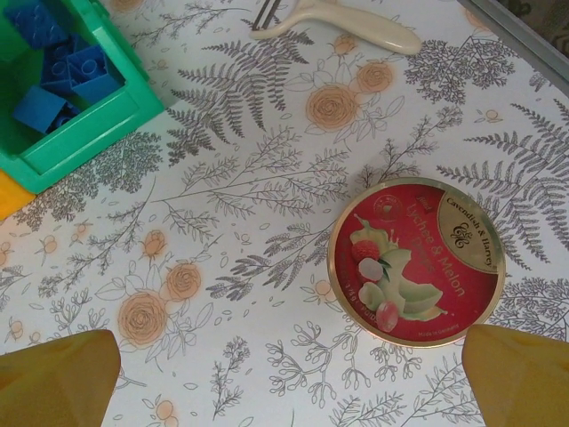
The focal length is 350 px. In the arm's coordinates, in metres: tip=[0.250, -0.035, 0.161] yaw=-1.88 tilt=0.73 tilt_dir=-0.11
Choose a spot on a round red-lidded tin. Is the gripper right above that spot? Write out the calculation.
Round red-lidded tin: at (418, 262)
Where the gripper would land: (329, 324)
Offset right in the image ≈ 0.054 m
Offset up in the image ≈ 0.033 m
Image right, in the arm's axes = (cos(yaw), sin(yaw)) = (cos(-1.88), sin(-1.88)) = (-0.304, -0.953)
Image up, in the arm's axes = (-sin(yaw), cos(yaw)) = (0.953, -0.304)
Move = offset right * image right + offset up * image up = 0.054 * (-0.304, -0.953) + 0.033 * (0.953, -0.304) = (0.015, -0.061) m
New position = tip + move = (0.250, -0.035) + (0.015, -0.061) = (0.265, -0.096) m
Length of the move = sqrt(0.015^2 + (-0.061)^2) = 0.063 m
Lined up (within 0.02 m)? 0.063 >= 0.02, so no
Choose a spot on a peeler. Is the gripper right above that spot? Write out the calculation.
Peeler: at (368, 26)
Where the gripper would land: (329, 324)
Offset right in the image ≈ 0.043 m
Offset up in the image ≈ 0.216 m
Image right, in the arm's axes = (cos(yaw), sin(yaw)) = (cos(-1.88), sin(-1.88)) = (-0.304, -0.953)
Image up, in the arm's axes = (-sin(yaw), cos(yaw)) = (0.953, -0.304)
Move = offset right * image right + offset up * image up = 0.043 * (-0.304, -0.953) + 0.216 * (0.953, -0.304) = (0.193, -0.107) m
New position = tip + move = (0.250, -0.035) + (0.193, -0.107) = (0.443, -0.142) m
Length of the move = sqrt(0.193^2 + (-0.107)^2) = 0.221 m
Lined up (within 0.02 m)? 0.221 >= 0.02, so no
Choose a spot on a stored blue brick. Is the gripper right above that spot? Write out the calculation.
Stored blue brick: at (42, 110)
Where the gripper would land: (329, 324)
Offset right in the image ≈ -0.215 m
Offset up in the image ≈ 0.166 m
Image right, in the arm's axes = (cos(yaw), sin(yaw)) = (cos(-1.88), sin(-1.88)) = (-0.304, -0.953)
Image up, in the arm's axes = (-sin(yaw), cos(yaw)) = (0.953, -0.304)
Move = offset right * image right + offset up * image up = -0.215 * (-0.304, -0.953) + 0.166 * (0.953, -0.304) = (0.224, 0.154) m
New position = tip + move = (0.250, -0.035) + (0.224, 0.154) = (0.474, 0.119) m
Length of the move = sqrt(0.224^2 + 0.154^2) = 0.272 m
Lined up (within 0.02 m)? 0.272 >= 0.02, so no
